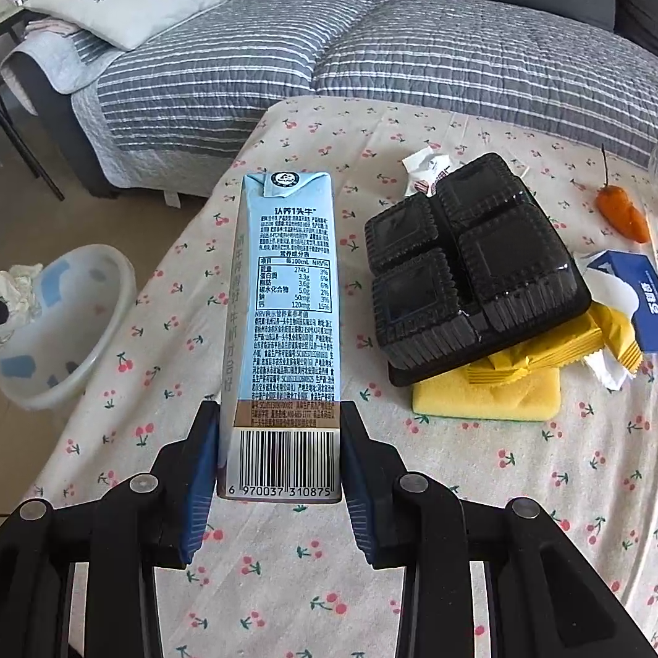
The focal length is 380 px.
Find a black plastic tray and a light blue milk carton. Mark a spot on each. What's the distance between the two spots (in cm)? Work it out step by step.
Black plastic tray: at (474, 269), depth ≈ 15.6 cm
Light blue milk carton: at (278, 448), depth ≈ 9.9 cm
Difference across the image ≈ 10.5 cm
Depth difference = 15.6 - 9.9 = 5.7 cm
Total distance = sqrt(difference across the image^2 + depth difference^2) = sqrt(10.5^2 + 5.7^2) = 11.9 cm
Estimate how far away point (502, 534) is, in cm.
6.1
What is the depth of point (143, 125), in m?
0.610
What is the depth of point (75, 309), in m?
0.424
